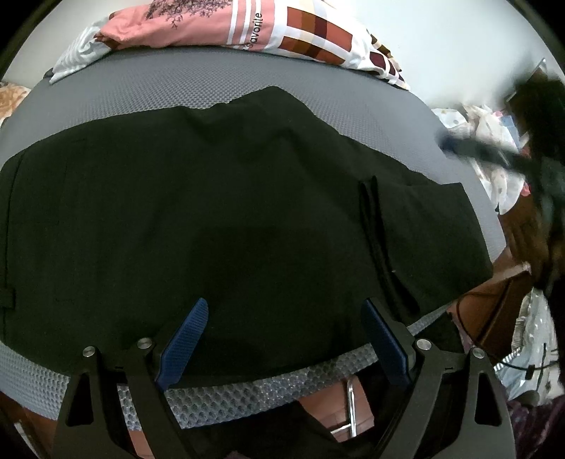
Seen from the camera, the spot at pixel (301, 100) lies further off than the spot at pixel (422, 304) by about 3.6 in.
Comparing the spot at pixel (413, 380) and the spot at pixel (313, 361), the smaller distance from the camera belongs to the spot at pixel (413, 380).
Looking through the camera, the spot at pixel (302, 277) is about 5.7 in away.
The vector from the spot at pixel (422, 304) to the spot at pixel (313, 361) has a length of 4.6 in.
distance from the spot at pixel (164, 270) to the spot at pixel (301, 100) is roughly 10.7 in
From the viewpoint of this photo, the spot at pixel (306, 315) is 5.4 in away.
